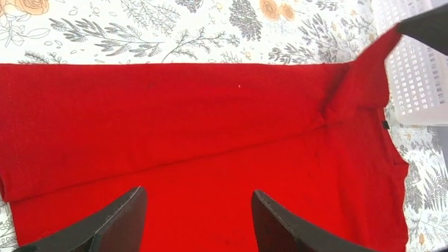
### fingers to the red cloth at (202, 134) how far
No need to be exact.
It measures 18 cm.

